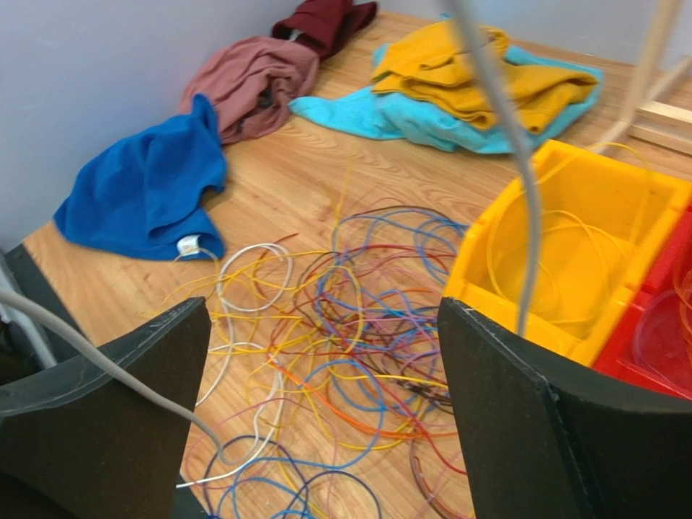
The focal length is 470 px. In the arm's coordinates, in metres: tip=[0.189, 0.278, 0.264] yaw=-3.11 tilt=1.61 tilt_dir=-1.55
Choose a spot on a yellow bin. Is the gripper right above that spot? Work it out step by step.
Yellow bin: pixel (615, 204)
Going straight down, the gripper lands at: (398, 508)
Offset right in the image ≈ 0.221 m
Offset up in the image ≈ 0.222 m
Image right, in the arm's axes = (cos(yaw), sin(yaw)) = (cos(-3.11), sin(-3.11)) = (-1.000, -0.032)
Image up, in the arm's axes = (-sin(yaw), cos(yaw)) = (0.032, -1.000)
Move = offset right × image right + offset up × image up = 0.221 × (-1.000, -0.032) + 0.222 × (0.032, -1.000) = (-0.214, -0.229) m
Target = tip + move = (0.189, 0.278) + (-0.214, -0.229) = (-0.025, 0.049) m
Length of the move = √((-0.214)² + (-0.229)²) = 0.313 m
Lined up (within 0.02 m)? 0.313 ≥ 0.02, so no
